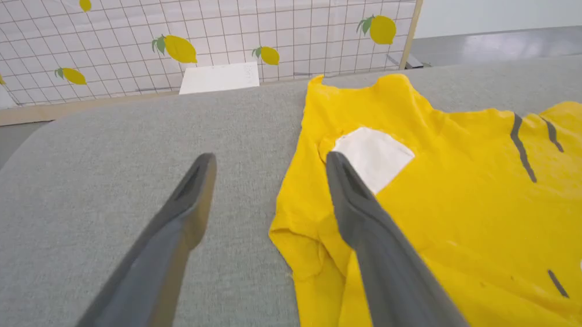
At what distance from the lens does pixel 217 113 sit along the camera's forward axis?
0.316m

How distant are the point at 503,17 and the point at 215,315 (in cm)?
133.5

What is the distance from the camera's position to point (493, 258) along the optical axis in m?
0.194

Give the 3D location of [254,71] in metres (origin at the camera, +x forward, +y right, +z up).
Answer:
(0.787, -0.107, 0.265)

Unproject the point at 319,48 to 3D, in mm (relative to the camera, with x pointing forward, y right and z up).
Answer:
(827, 85, 344)

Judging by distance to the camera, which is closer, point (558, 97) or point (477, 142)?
point (477, 142)

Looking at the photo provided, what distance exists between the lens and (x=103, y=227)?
21.5 cm

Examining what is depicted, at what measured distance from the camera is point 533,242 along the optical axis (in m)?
0.201

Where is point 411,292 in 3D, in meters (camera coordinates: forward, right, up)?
(0.066, 0.026, -0.028)

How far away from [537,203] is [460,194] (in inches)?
2.10

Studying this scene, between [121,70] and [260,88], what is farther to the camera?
[121,70]

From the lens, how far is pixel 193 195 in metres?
0.086

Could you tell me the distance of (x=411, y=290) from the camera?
67 millimetres

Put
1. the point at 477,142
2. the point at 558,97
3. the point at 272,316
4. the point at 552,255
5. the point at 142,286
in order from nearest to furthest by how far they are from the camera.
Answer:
the point at 142,286 < the point at 272,316 < the point at 552,255 < the point at 477,142 < the point at 558,97

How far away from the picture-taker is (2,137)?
0.830 m

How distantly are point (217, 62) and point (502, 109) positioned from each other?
2.325ft

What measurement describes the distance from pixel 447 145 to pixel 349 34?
65.5cm

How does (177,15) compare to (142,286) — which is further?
(177,15)

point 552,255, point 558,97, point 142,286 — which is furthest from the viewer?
point 558,97

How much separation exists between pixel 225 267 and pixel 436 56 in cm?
116.4

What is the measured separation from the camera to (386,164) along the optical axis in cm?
24.7

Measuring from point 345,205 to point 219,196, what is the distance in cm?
15.9

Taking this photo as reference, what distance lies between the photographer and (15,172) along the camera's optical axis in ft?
0.903
